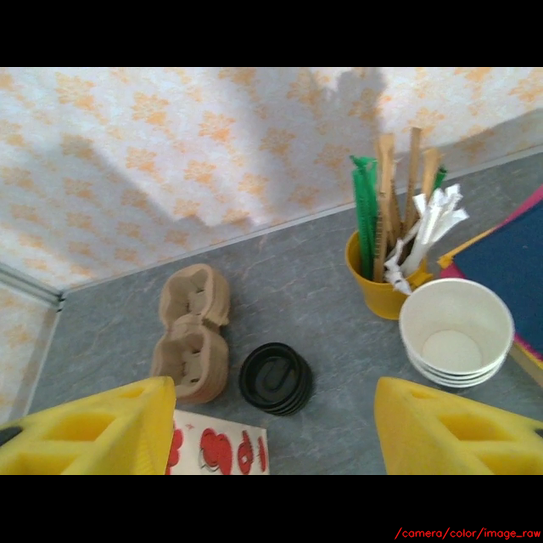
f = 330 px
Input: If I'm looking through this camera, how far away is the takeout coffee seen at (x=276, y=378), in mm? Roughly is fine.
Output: 447 mm.
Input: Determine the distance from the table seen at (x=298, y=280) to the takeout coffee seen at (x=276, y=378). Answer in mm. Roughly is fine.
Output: 181 mm.
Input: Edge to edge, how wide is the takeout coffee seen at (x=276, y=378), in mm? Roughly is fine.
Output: 99 mm.
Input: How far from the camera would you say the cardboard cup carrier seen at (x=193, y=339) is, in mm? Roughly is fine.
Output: 509 mm.
